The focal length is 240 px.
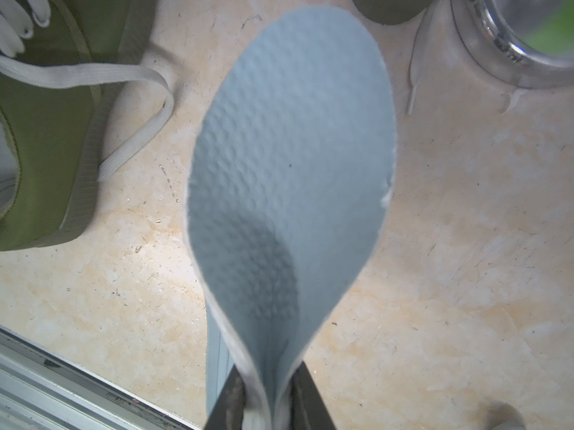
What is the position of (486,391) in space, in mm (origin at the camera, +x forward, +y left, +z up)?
(228, -183, -152)

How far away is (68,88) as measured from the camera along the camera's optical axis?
0.147 m

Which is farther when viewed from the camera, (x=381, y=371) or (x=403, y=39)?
(x=381, y=371)

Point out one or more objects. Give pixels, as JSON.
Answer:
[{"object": "pale blue foam insole", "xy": [287, 168]}]

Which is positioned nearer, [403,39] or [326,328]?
[403,39]

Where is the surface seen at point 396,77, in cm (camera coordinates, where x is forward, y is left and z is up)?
(19.8, -8.3, 9.9)

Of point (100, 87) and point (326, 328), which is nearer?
point (100, 87)

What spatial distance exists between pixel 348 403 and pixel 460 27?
12.15 inches

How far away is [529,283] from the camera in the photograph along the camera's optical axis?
0.215m

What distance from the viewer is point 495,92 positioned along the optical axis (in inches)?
7.76

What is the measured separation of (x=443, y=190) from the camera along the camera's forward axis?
207mm

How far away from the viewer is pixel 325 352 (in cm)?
22.8

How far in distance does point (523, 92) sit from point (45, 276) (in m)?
0.447

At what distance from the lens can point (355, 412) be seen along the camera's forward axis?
235 millimetres

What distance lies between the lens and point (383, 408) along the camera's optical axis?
23.4 centimetres

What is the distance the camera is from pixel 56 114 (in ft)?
0.487

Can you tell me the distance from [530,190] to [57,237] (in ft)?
1.269

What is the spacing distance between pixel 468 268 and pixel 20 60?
0.339m
